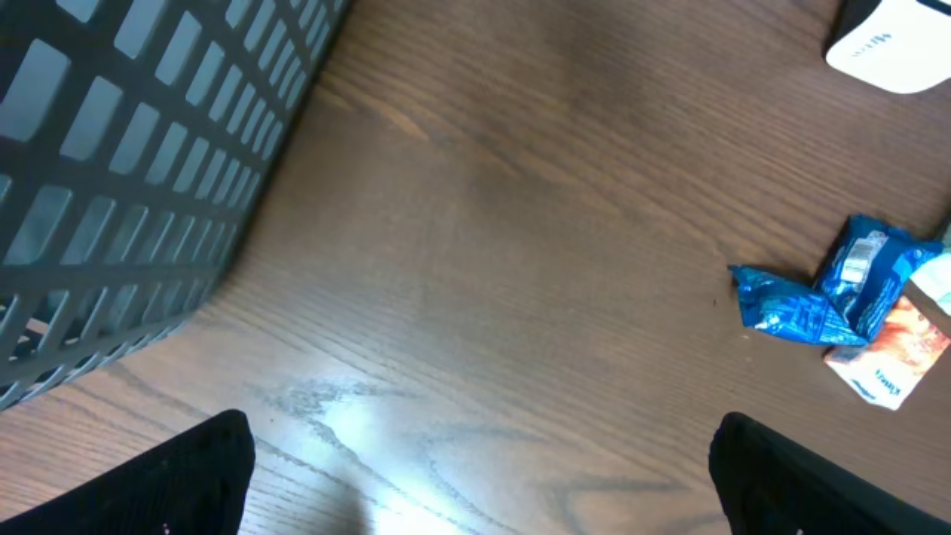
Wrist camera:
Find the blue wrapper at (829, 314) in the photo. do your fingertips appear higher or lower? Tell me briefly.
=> The fingertips are lower in the photo.
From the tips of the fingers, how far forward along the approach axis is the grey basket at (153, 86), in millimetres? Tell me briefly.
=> Something like 117 millimetres.
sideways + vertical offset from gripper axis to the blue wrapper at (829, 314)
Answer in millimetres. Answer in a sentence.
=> To line the gripper up with the blue wrapper at (829, 314) in its own frame, it should move 258 millimetres to the right and 112 millimetres down.
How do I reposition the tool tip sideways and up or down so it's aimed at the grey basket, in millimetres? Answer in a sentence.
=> Jog 119 millimetres to the left and 55 millimetres up.
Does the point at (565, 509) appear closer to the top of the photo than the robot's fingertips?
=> No.
